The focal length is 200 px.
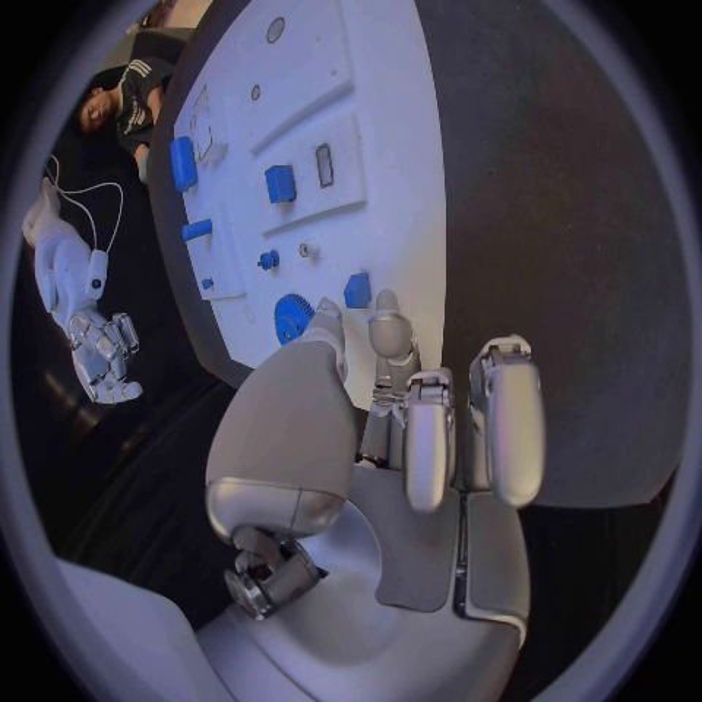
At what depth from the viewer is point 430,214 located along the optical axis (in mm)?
113

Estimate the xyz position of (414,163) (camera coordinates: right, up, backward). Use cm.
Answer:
(3.8, 9.6, -10.3)

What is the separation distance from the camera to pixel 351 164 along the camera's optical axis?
11.4cm

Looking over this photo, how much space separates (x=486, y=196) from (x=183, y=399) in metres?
1.182

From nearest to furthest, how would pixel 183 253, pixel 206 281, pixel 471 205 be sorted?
1. pixel 471 205
2. pixel 206 281
3. pixel 183 253

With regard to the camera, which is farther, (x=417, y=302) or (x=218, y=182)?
(x=218, y=182)

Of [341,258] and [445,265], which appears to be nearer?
[445,265]

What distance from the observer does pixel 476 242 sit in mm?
108

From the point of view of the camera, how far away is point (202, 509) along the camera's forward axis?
0.436m

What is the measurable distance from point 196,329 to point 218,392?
476 millimetres

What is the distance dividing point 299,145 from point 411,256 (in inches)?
4.39

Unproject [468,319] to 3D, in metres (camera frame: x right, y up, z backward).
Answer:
(0.083, 0.019, -0.132)

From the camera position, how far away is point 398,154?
0.104m

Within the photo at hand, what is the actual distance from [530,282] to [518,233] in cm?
2.8

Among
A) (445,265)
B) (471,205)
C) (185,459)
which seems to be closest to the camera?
(471,205)

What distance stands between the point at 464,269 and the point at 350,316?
0.326 ft

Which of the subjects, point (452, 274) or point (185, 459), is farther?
point (185, 459)

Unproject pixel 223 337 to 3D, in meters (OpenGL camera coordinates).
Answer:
(-0.265, 0.023, -0.350)

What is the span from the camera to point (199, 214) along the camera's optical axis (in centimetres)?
22.5

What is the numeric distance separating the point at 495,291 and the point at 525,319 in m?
0.030

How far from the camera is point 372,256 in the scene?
0.145 metres

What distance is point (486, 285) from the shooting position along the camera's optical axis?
117mm

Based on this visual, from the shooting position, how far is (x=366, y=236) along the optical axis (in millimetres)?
140
